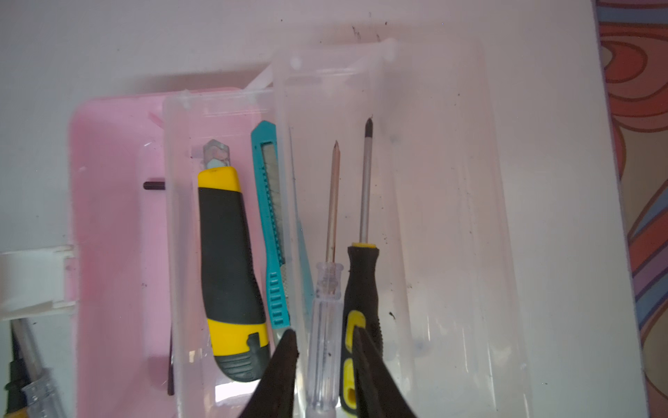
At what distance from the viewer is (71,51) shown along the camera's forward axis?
0.27m

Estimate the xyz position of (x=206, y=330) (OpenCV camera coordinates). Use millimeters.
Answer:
(-86, 85, 175)

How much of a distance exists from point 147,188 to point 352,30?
287 millimetres

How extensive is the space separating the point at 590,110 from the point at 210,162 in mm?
429

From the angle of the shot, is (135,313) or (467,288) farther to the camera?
(467,288)

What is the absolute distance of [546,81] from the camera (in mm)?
282

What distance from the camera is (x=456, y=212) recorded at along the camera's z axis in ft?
0.88

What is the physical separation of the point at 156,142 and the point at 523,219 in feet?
1.39

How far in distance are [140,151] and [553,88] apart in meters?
0.49

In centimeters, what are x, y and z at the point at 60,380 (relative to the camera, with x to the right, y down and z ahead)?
(-27.0, 16.7, 24.1)

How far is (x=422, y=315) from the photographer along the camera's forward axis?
0.844 feet

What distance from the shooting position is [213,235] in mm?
166

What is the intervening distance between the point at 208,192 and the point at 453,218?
25.3 centimetres

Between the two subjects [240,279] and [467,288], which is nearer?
[240,279]

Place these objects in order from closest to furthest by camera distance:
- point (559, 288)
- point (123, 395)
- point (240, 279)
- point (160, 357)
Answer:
1. point (240, 279)
2. point (123, 395)
3. point (160, 357)
4. point (559, 288)

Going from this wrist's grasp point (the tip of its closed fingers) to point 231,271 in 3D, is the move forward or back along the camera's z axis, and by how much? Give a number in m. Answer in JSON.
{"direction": "forward", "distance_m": 0.069}

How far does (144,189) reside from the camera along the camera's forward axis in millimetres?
253

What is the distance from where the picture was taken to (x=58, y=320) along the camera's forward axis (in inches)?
9.63

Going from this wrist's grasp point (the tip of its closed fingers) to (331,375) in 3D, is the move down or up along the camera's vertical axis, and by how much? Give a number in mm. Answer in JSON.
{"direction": "down", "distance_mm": 25}

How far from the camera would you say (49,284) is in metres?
0.18

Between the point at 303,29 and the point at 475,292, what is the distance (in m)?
0.35

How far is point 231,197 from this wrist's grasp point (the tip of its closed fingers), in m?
0.12

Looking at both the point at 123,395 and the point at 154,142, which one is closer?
the point at 123,395

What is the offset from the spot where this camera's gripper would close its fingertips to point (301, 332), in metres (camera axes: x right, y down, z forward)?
(-0.012, 0.026, 0.059)

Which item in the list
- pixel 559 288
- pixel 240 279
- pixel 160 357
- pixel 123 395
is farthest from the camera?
pixel 559 288

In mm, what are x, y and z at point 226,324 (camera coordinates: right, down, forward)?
(-64, 74, 159)

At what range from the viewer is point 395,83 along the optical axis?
0.28 metres
